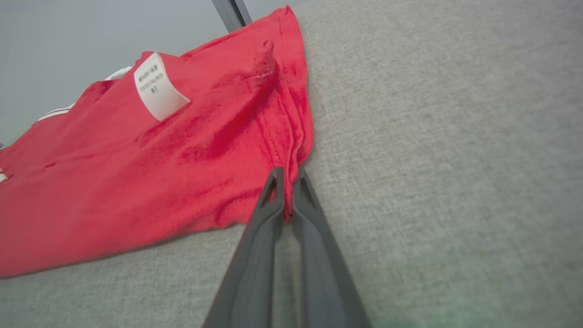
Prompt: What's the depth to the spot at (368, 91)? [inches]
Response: 4.8

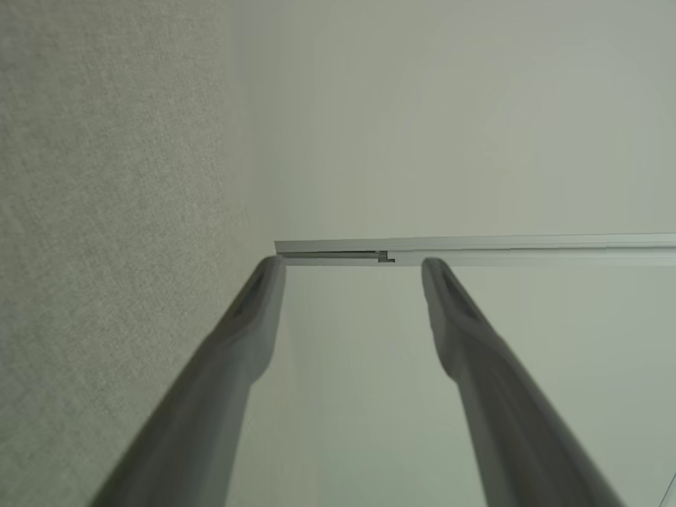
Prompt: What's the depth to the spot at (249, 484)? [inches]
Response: 13.2

